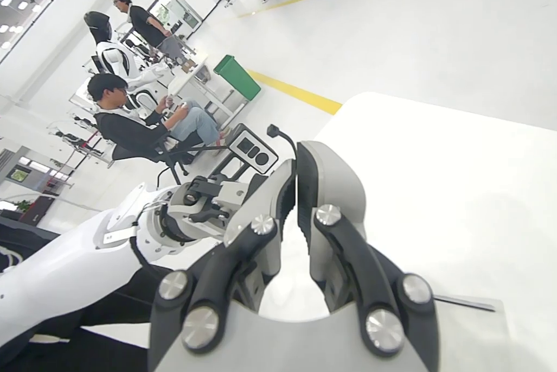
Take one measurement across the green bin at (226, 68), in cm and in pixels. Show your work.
Real size ~ 50.3 cm
Edges: (220, 61), (257, 93)
Apparent size = sqrt((257 - 220)**2 + (93 - 61)**2) = 49 px
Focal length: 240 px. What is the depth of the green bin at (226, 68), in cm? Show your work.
Depth = focal length * real size / apparent size = 240 * 50.3 / 49 = 246.4 cm
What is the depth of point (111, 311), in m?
0.605
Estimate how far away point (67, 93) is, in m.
4.886
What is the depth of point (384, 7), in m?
2.032
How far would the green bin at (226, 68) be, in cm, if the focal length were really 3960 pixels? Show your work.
Depth = focal length * real size / apparent size = 3960 * 50.3 / 49 = 4065.1 cm
